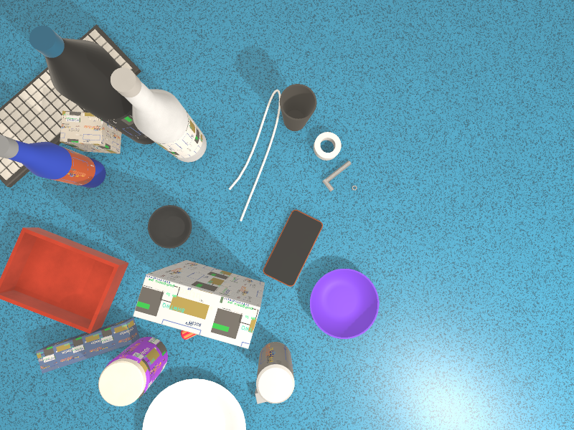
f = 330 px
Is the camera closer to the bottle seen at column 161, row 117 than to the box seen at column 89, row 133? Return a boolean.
true

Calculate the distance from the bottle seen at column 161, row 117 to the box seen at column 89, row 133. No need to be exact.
229 millimeters

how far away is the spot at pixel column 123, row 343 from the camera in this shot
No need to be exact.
636 millimeters

